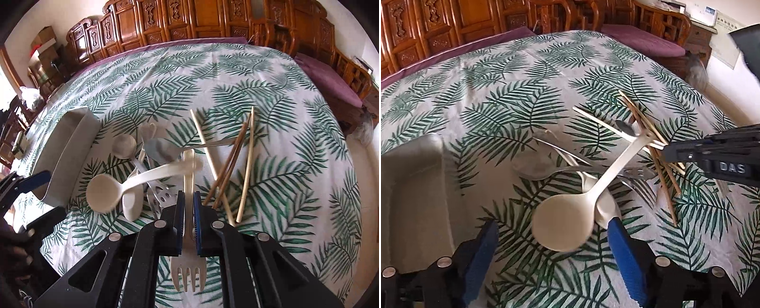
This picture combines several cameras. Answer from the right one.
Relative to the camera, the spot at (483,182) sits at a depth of 226 mm.
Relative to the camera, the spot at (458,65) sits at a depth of 471 mm.
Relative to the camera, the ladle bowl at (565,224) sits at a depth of 178 mm.
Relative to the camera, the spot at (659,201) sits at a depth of 219 mm.
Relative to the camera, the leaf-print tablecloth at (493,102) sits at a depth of 335 mm.
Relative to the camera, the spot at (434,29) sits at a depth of 833 mm.
